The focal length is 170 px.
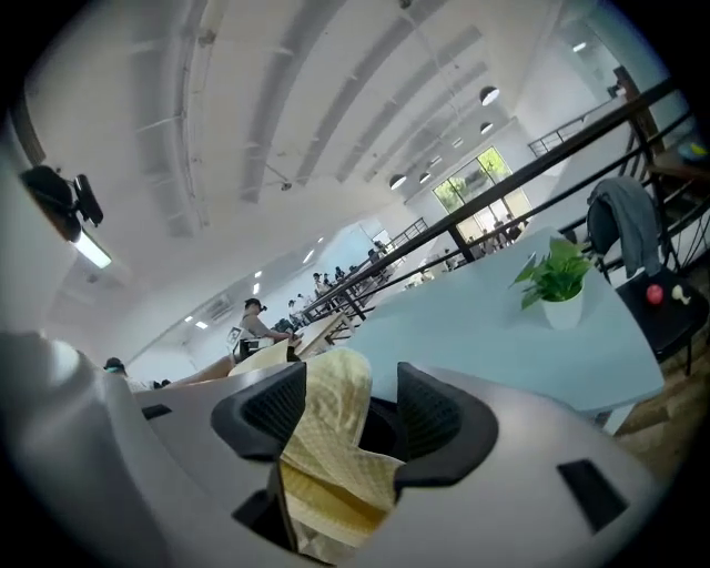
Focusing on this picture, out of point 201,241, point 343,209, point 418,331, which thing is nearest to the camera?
point 418,331

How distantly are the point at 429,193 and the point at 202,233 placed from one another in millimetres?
8448

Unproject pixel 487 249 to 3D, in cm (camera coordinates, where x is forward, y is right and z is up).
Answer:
(578.7, 559.6, 133.6)

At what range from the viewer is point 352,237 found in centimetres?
644.7

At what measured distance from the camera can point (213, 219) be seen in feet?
9.30

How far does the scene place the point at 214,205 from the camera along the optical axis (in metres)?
2.76

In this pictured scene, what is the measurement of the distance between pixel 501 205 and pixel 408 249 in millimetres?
8469

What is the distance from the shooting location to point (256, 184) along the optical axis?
9.739 ft

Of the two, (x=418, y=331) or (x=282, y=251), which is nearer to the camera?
(x=418, y=331)

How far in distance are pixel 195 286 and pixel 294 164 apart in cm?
344.0

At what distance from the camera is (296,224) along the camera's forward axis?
4.04 m

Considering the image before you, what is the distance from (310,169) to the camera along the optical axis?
389.0 cm

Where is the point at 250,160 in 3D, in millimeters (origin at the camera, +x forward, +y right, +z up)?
(2430, -1852, 2224)

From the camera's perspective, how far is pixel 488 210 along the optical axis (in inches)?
249.74

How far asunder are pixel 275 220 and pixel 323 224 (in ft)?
4.32

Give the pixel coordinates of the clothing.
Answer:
(327, 434)

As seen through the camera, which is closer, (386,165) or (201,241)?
(201,241)

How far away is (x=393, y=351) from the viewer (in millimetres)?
650
